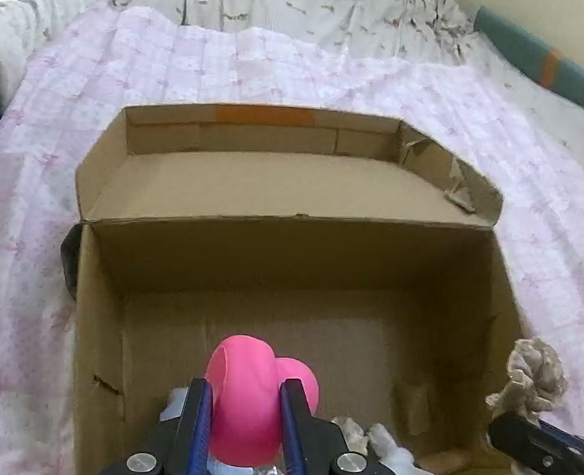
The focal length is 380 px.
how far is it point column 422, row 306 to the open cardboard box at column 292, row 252 Approx. 153 mm
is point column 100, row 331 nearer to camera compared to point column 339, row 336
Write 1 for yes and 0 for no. 1
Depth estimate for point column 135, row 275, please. Approx. 252 mm
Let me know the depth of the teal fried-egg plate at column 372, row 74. Not in view
